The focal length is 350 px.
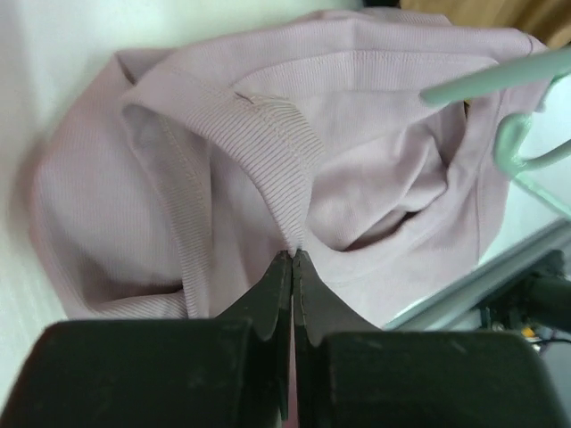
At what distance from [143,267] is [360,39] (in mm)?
181

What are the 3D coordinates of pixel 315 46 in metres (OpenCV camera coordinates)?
(0.015, -0.098, 0.203)

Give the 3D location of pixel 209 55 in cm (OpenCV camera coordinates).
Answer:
(-4.2, -8.2, 17.9)

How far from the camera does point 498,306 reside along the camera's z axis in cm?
40.7

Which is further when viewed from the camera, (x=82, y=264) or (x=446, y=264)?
(x=446, y=264)

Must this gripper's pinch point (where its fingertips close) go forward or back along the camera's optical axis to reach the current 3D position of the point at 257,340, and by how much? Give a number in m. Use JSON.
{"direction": "back", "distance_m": 0.108}

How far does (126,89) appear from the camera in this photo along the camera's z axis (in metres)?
0.17

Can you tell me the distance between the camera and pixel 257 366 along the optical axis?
4.6 cm

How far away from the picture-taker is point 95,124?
6.51 inches

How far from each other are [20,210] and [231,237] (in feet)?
0.34

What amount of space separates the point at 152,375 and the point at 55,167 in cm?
16.5

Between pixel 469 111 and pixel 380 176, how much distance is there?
0.08 m

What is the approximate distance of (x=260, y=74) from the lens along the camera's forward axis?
19.7cm

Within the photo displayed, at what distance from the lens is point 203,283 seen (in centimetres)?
18.8

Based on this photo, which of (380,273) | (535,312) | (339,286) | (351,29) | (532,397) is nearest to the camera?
(532,397)

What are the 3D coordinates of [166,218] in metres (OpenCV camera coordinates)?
(-0.065, 0.002, 0.184)

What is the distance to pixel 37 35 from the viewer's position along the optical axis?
0.548ft

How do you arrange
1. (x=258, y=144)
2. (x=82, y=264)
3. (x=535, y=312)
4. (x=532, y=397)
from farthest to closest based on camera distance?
(x=535, y=312)
(x=82, y=264)
(x=258, y=144)
(x=532, y=397)

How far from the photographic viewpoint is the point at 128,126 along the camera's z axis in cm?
17.0

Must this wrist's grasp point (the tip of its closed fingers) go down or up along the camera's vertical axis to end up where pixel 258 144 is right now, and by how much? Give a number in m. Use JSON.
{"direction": "up", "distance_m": 0.046}

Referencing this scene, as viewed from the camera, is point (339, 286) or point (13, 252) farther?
point (339, 286)

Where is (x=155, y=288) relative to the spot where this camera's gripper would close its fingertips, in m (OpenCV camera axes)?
(-0.073, 0.021, 0.038)

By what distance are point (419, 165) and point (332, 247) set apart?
0.322 feet

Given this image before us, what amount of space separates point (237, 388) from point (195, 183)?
0.540 ft

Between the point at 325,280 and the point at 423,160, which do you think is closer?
the point at 325,280

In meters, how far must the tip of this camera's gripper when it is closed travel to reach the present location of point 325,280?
0.10

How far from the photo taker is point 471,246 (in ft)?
1.02
